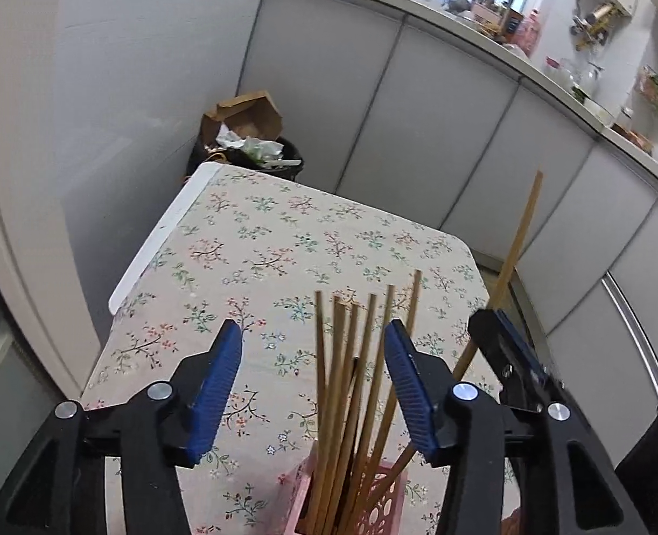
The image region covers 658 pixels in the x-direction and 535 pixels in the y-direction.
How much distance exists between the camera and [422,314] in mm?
507

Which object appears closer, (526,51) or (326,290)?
(326,290)

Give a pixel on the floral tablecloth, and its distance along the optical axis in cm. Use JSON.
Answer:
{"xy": [261, 271], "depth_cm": 45.5}

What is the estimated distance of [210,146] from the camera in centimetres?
72.6

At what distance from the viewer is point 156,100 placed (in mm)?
469

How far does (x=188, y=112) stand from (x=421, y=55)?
2.162 ft

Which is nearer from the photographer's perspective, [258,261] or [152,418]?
[152,418]

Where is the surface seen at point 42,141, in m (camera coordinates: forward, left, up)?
(0.126, 0.164, 0.069)

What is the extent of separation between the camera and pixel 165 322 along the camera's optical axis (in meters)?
0.337

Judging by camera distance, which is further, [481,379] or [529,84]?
[529,84]

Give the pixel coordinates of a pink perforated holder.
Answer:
(372, 503)

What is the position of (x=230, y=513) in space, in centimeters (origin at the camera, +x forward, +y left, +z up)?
(22.6, 8.4, -22.1)

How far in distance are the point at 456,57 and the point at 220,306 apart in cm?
91.6

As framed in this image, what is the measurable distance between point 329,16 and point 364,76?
0.208 m

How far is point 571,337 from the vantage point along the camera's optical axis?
2.815 feet

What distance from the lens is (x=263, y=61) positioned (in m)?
0.832

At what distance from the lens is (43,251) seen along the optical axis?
0.530 feet

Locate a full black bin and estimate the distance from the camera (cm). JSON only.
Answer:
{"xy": [256, 153], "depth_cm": 69.7}

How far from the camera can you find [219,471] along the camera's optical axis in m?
0.254

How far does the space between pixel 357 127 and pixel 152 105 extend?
2.136 ft
